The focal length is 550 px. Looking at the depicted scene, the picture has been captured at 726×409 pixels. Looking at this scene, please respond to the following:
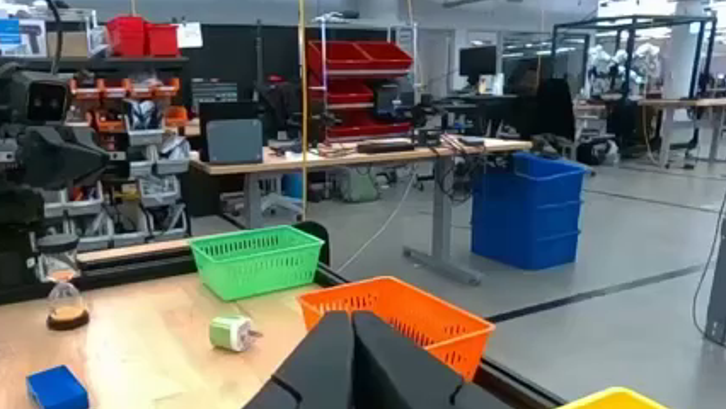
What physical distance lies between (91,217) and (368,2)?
344.3cm

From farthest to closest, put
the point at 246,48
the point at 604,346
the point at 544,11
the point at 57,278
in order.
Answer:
the point at 544,11 → the point at 246,48 → the point at 604,346 → the point at 57,278

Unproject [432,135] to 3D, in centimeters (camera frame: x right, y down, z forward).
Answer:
(31.8, -32.3, 275.7)

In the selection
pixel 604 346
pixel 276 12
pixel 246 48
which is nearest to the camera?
pixel 604 346

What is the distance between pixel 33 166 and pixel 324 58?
8.653 feet

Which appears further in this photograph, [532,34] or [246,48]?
[532,34]

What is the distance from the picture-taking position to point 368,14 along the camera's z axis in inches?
190.97

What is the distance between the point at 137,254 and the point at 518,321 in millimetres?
1986

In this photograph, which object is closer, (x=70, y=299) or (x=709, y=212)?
(x=70, y=299)

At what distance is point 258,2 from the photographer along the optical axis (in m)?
4.642

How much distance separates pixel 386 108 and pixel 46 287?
7.781 feet

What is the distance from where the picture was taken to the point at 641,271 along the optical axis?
2998 mm

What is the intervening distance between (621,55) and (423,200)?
2244 mm

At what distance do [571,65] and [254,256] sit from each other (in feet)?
16.345

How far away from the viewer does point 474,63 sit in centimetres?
376.6

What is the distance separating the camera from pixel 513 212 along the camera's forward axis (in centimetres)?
295.7

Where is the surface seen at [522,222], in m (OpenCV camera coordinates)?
(0.790, 0.095, 2.933)

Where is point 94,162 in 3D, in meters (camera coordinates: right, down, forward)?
(-0.247, -0.039, 0.495)

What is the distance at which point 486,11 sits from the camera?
4.984 meters

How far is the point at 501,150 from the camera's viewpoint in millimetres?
2673

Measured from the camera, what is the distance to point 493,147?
263.7cm

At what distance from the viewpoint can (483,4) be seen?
4966mm

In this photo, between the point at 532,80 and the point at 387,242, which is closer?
the point at 387,242
